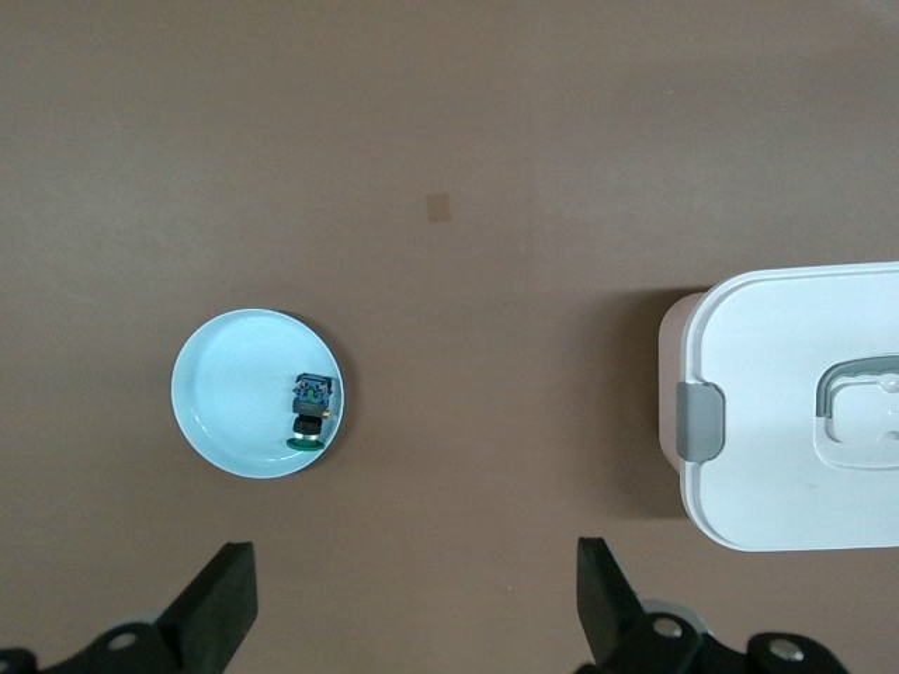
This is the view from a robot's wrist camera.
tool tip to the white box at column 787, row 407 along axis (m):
0.269
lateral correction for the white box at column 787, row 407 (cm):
right: 27.7
